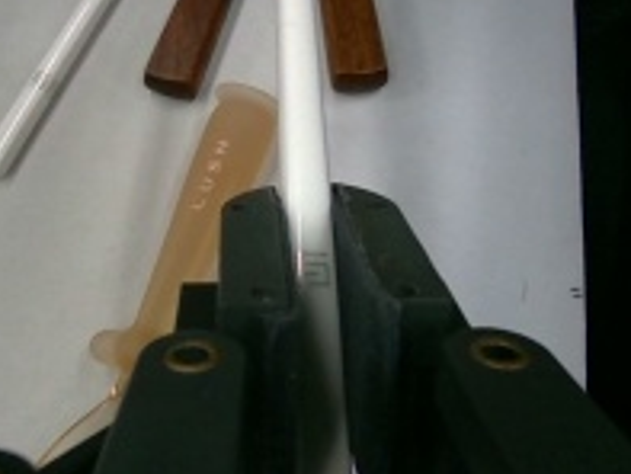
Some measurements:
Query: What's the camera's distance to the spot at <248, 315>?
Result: The spot at <248, 315> sits about 8 cm away.
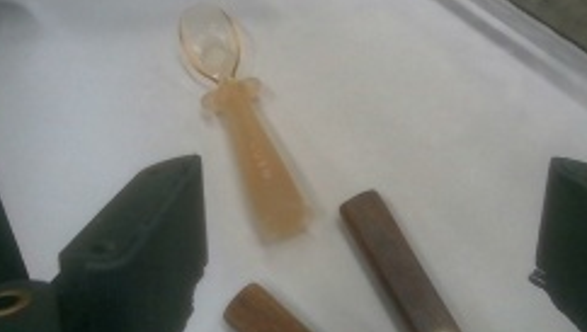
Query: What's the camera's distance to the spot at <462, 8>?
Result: The spot at <462, 8> sits about 26 cm away.
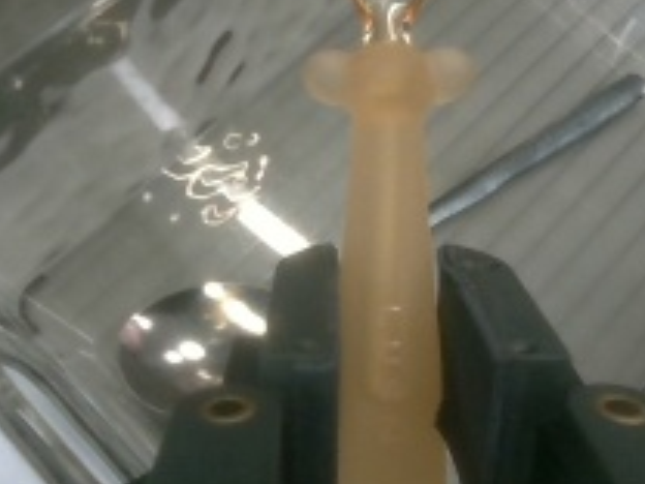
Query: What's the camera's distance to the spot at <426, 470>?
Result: The spot at <426, 470> sits about 8 cm away.
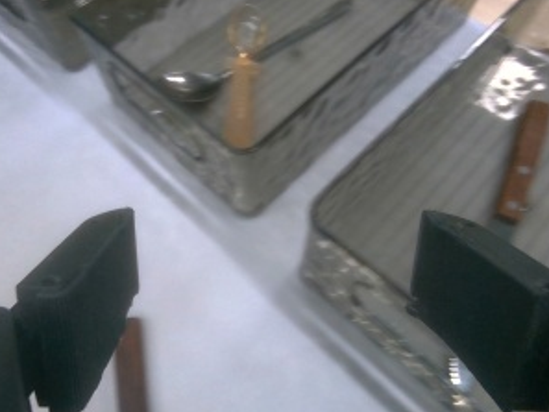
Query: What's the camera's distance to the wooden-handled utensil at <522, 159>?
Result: The wooden-handled utensil at <522, 159> sits about 27 cm away.
